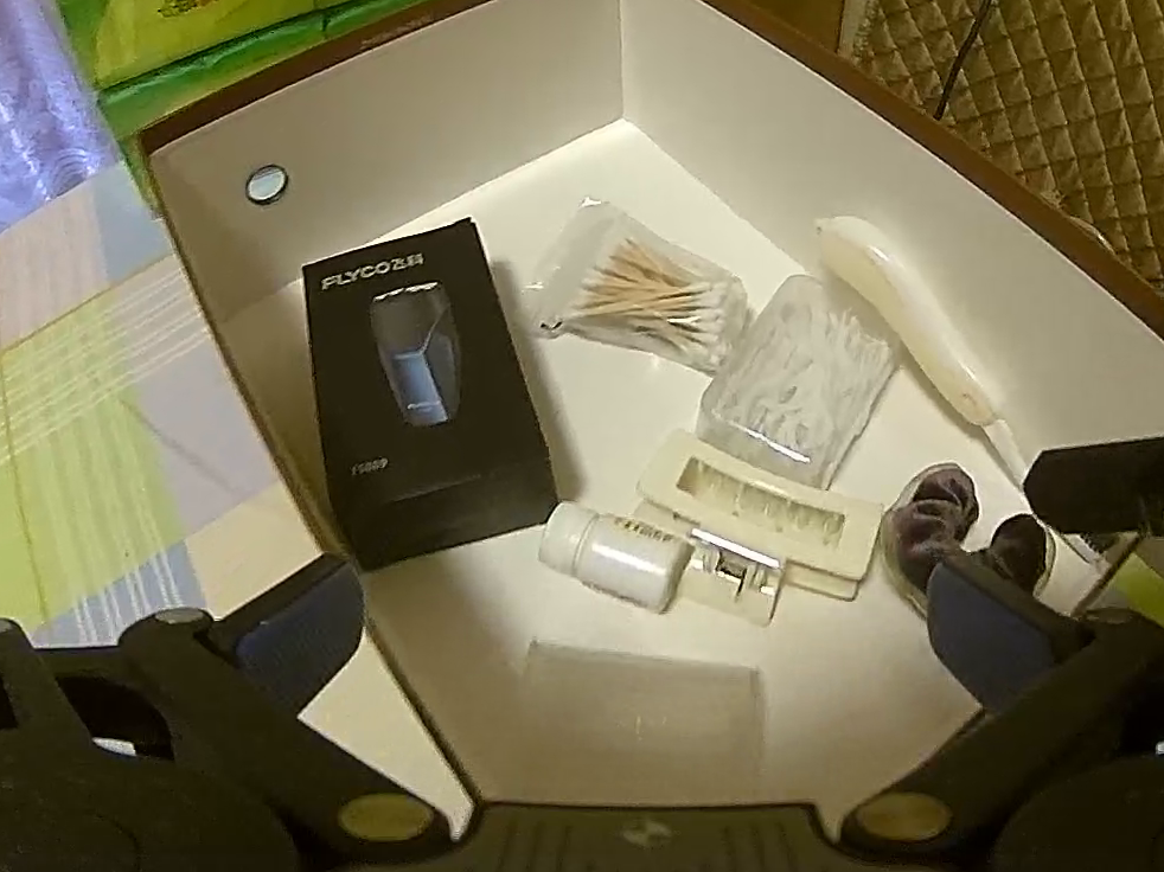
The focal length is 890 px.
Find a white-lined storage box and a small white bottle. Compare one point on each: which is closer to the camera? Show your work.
White-lined storage box: at (570, 77), depth ≈ 44.2 cm
Small white bottle: at (624, 558), depth ≈ 30.2 cm
Comparison: 30.2 < 44.2
Answer: small white bottle
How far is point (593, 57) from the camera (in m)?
0.442
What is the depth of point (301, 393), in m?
0.370
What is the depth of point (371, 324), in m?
0.338
